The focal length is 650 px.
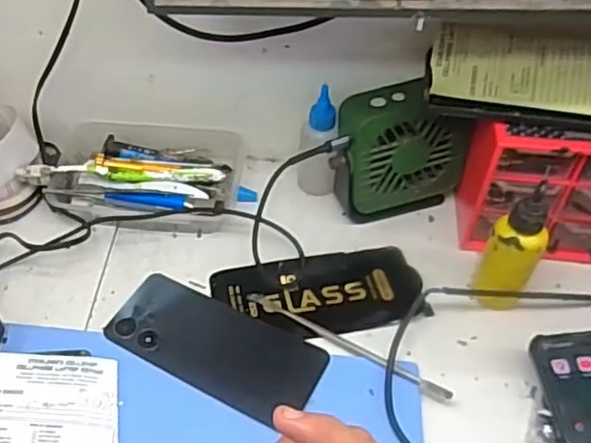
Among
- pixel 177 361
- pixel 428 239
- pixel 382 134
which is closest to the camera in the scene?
pixel 177 361

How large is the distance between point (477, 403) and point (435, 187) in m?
0.184

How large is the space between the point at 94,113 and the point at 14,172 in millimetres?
94

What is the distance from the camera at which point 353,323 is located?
1.675 feet

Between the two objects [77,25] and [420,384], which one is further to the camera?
[77,25]

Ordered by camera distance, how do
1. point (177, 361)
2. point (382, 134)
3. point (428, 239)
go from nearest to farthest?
point (177, 361) → point (382, 134) → point (428, 239)

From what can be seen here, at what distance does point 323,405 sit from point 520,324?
170 millimetres

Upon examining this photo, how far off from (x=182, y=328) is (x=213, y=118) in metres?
0.203

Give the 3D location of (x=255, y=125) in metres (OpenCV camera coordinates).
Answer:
(-0.038, -0.087, 0.587)

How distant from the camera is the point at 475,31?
0.504 meters

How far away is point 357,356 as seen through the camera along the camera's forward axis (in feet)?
1.597

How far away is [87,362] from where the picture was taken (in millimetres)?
457

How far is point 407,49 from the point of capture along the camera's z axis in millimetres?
529

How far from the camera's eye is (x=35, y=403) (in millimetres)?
429

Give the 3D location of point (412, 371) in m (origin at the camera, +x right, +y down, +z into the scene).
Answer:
(0.080, 0.105, 0.479)

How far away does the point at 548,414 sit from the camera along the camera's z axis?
1.512 feet

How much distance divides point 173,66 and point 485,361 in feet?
1.132

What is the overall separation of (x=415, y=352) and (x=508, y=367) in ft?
0.210

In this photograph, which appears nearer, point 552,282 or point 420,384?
point 420,384

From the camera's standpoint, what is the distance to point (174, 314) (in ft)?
1.632

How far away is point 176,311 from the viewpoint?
19.68 inches

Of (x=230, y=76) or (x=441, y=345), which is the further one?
(x=230, y=76)

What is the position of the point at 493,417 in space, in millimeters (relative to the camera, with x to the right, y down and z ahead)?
(131, 133, 471)
